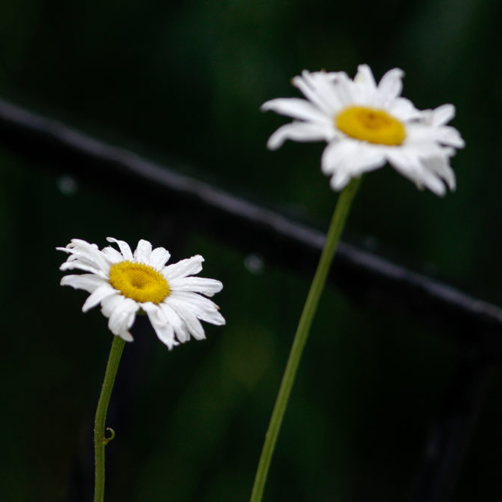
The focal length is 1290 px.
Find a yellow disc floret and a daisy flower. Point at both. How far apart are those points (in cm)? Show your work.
Yellow disc floret: pixel (371, 126), depth ≈ 32.0 cm
Daisy flower: pixel (369, 127), depth ≈ 31.9 cm
Gap across the image ≈ 0.1 cm
Depth gap = 32.0 - 31.9 = 0.1 cm
Total distance = sqrt(gap across the image^2 + depth gap^2) = sqrt(0.1^2 + 0.1^2) = 0.1 cm
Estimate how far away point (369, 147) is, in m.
0.306
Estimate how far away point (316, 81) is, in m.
0.331
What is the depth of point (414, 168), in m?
0.301
